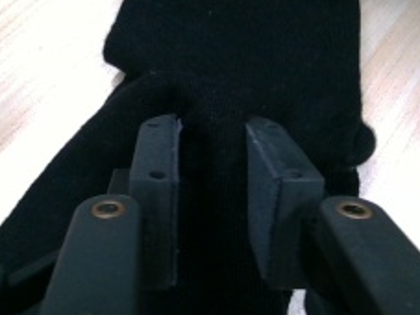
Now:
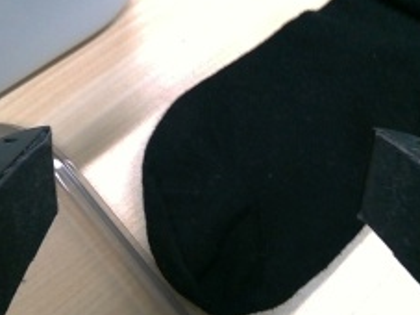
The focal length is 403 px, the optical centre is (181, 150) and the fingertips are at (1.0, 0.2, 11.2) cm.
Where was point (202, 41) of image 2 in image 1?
[64, 45]
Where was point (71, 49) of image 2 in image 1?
out of view
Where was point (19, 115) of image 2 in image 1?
out of view
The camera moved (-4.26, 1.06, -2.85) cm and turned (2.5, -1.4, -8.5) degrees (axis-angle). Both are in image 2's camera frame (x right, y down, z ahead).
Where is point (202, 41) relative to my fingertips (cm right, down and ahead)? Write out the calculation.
Match in image 1: (64, 45)
Lens distortion: small
Corrected for the turn = (64, 45) rotated by (-2.5, 1.4, 8.5) degrees = (91, 49)
Parallax in x = 91 - 202 = -111 px
Pixels from centre = 91 - 181 = -90 px
Depth = (focal length × move right - pixels from centre × move ahead) / parallax = (403 × (-4.26) - (-90) × (-2.85)) / (-111) = (-1716.78 - 256.5) / (-111) = -1973.28 / (-111) = 17.8 cm
Right of the camera = (x - centre x) × depth / focal length = (202 - 181) × 17.8 / 403 = 0.9 cm
Down from the camera = (y - centre y) × depth / focal length = (41 - 150) × 17.8 / 403 = -4.8 cm
From the fingertips = (right, down, depth) - fingertips = (0.9, -4.8, 17.8) - (1.0, 0.2, 11.2) = (-0.1, -5.0, 6.6) cm
Between the fingers? no
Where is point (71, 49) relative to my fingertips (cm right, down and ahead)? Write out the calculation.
Match in image 1: out of view, so can't triangulate
Depth ≈ 17.1 cm
Right of the camera = (x - centre x) × depth / focal length = (71 - 181) × 17.1 / 403 = -4.7 cm
Down from the camera = (y - centre y) × depth / focal length = (49 - 150) × 17.1 / 403 = -4.3 cm
From the fingertips = (right, down, depth) - fingertips = (-4.7, -4.3, 17.1) - (1.0, 0.2, 11.2) = (-5.7, -4.5, 5.9) cm
Between the fingers? no
